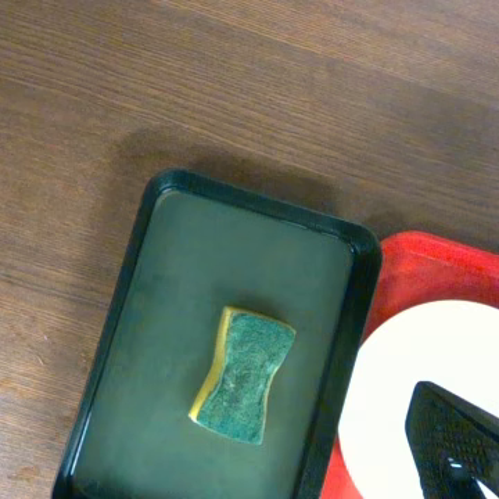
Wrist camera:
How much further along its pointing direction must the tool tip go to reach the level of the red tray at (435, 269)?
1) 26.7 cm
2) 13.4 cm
1
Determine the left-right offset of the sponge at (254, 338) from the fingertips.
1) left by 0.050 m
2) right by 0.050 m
2
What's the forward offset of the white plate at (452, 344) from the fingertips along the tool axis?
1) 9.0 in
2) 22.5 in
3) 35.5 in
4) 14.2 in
1
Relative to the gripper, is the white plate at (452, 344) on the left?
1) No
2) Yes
1
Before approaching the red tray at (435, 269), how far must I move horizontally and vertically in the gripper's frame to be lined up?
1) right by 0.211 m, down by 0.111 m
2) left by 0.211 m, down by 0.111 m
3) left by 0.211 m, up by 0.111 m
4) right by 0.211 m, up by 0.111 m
1
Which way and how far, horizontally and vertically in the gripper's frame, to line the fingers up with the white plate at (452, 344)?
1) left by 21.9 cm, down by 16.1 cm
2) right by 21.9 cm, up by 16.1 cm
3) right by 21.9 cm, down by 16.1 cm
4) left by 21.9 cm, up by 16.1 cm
3
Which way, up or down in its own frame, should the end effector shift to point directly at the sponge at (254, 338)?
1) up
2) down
2
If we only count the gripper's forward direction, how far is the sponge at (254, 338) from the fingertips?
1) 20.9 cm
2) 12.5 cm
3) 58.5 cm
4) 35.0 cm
1
